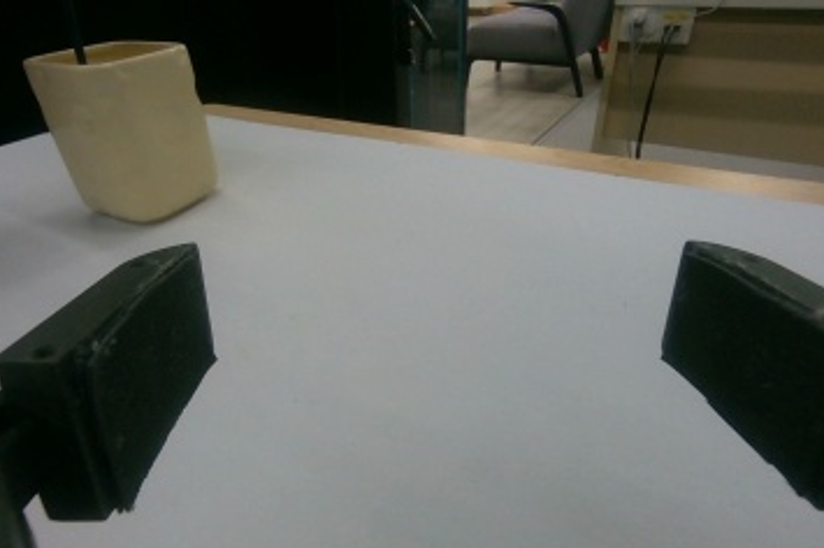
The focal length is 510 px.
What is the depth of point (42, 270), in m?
0.322
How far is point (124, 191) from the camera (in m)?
0.348
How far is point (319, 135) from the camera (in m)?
0.531
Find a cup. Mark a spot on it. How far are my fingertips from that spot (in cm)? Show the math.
Where the fingertips would meet: pixel (440, 307), depth ≈ 11.2 cm
Cup: pixel (124, 126), depth ≈ 32.6 cm
Ahead = object depth - fingertip depth = 32.6 - 11.2 = 21.4 cm
Right of the fingertips ≈ -18.8 cm
Down from the fingertips ≈ -10.5 cm
Straight-line distance = √(ahead² + right² + down²) = √(21.4² + (-18.8)² + (-10.5)²) = 30.4 cm
